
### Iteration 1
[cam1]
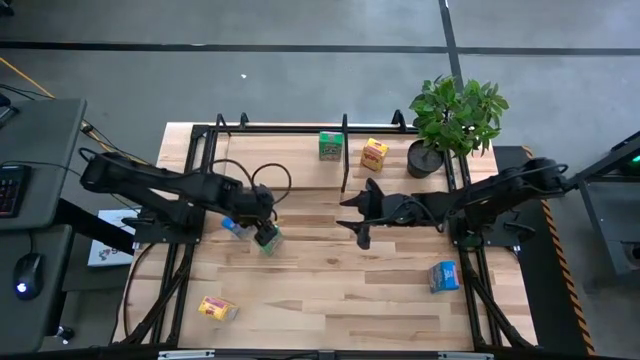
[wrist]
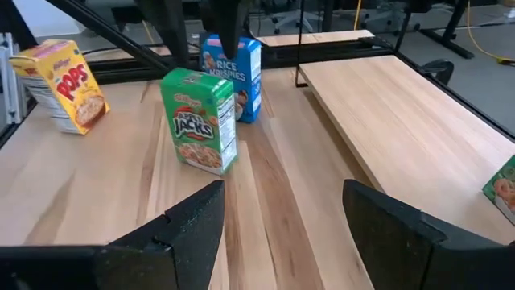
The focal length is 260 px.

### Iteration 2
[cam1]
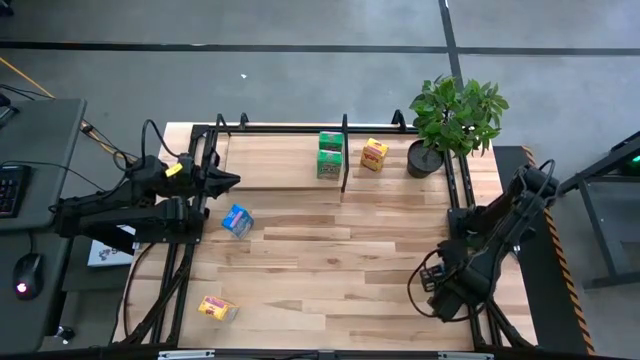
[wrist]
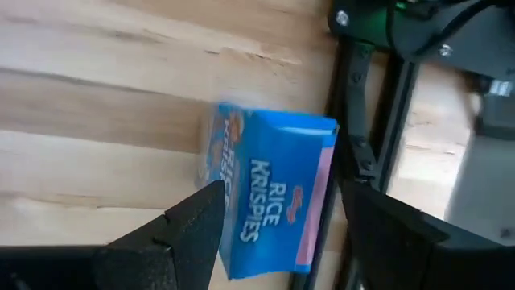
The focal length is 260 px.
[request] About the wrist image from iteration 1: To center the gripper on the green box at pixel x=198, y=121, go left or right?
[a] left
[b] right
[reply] a
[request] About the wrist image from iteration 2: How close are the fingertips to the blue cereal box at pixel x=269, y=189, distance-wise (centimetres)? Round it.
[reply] 1 cm
